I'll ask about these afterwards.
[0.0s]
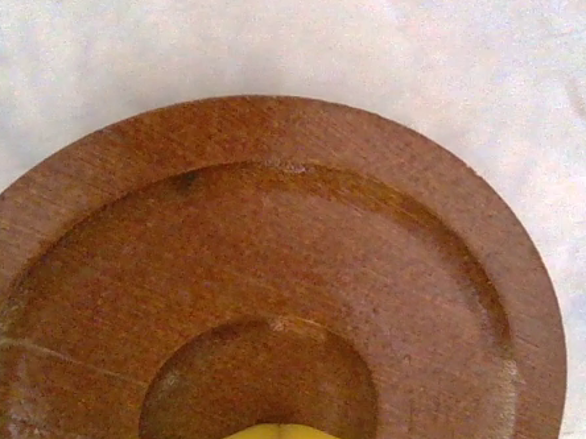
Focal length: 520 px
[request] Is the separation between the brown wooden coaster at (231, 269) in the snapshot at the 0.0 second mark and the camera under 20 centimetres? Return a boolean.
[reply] true
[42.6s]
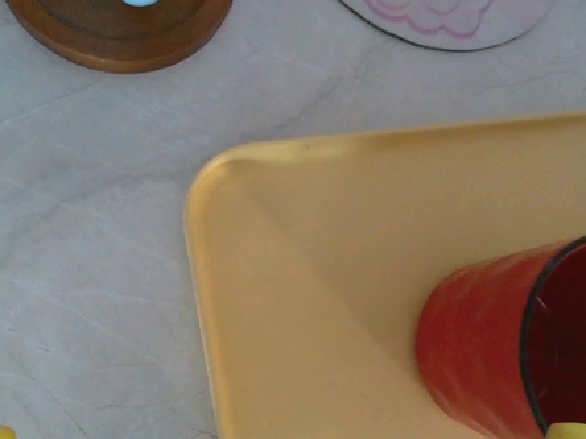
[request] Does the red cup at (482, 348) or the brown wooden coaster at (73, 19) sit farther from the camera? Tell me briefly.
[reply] The brown wooden coaster.
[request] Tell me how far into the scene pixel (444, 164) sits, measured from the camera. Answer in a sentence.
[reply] I'd estimate 27.2 centimetres.
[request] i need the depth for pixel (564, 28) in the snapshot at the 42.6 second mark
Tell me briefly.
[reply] Close to 31.4 centimetres.
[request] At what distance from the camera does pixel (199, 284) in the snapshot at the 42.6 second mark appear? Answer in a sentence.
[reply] I'd estimate 22.4 centimetres.
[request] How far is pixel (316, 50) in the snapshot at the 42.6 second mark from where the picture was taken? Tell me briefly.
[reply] 26.9 centimetres or so.
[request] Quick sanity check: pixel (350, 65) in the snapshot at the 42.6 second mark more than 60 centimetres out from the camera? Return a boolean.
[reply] false
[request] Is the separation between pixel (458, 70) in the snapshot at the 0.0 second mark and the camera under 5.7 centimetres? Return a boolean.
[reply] false
